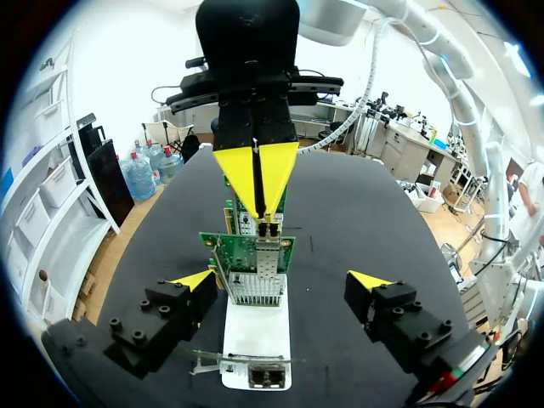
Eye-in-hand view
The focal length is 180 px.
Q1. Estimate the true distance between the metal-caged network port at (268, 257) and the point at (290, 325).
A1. 14.4 centimetres

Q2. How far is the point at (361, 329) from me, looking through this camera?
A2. 18.9 centimetres

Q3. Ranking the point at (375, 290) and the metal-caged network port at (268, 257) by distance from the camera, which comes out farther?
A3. The metal-caged network port at (268, 257)

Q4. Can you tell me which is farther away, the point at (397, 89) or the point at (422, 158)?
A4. The point at (397, 89)

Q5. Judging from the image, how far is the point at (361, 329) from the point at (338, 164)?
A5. 48.4 centimetres

